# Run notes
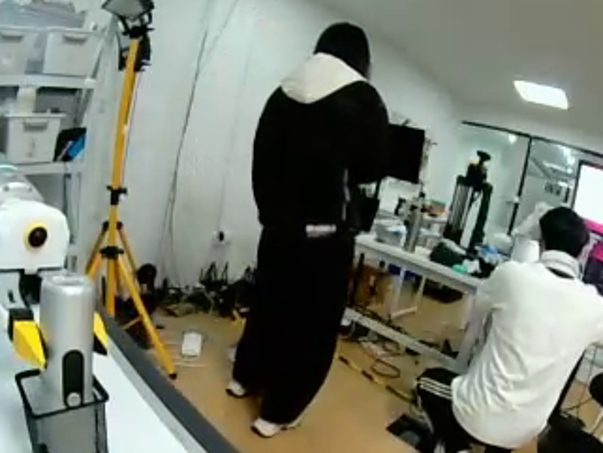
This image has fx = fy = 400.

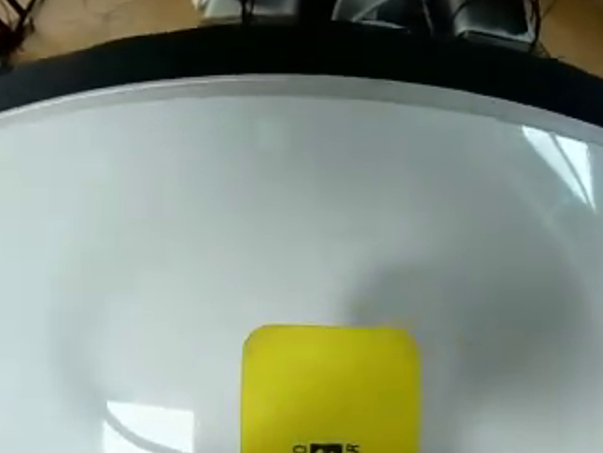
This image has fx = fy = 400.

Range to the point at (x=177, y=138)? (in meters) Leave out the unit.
0.22
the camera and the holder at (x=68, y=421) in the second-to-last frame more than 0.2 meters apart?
Yep
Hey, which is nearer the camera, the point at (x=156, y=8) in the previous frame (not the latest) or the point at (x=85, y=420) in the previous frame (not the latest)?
point at (x=85, y=420) in the previous frame (not the latest)
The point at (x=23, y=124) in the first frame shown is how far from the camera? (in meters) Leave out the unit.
1.45
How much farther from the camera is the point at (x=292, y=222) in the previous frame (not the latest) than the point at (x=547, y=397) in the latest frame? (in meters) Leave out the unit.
1.20
